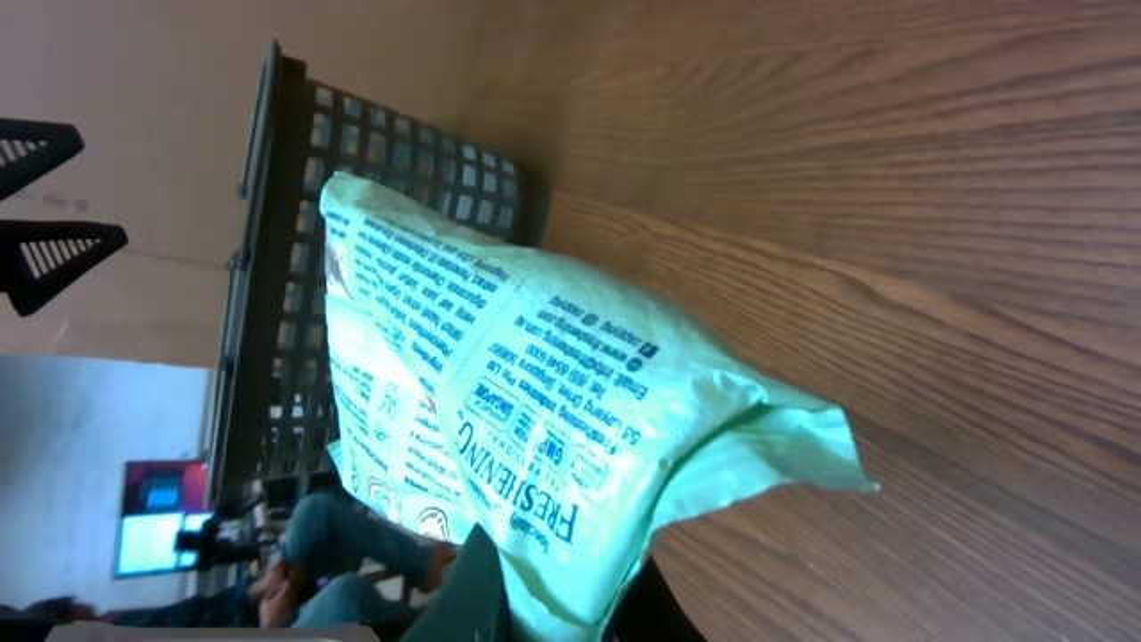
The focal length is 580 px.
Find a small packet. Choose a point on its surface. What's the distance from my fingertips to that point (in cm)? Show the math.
Where the fingertips would meet: at (564, 531), depth ~ 9.5 cm
Small packet: at (557, 419), depth ~ 7.4 cm
Forward = object depth - fingertip depth = 7.4 - 9.5 = -2.1 cm
Right of the fingertips ~ -0.1 cm
Down from the fingertips ~ -2.2 cm
Straight-line distance = sqrt(forward**2 + right**2 + down**2) = sqrt((-2.1)**2 + (-0.1)**2 + (-2.2)**2) = 3.0 cm
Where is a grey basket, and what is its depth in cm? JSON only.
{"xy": [323, 132], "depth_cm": 46.7}
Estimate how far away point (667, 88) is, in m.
0.47
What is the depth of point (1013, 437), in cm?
24.4
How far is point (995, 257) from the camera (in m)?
0.26
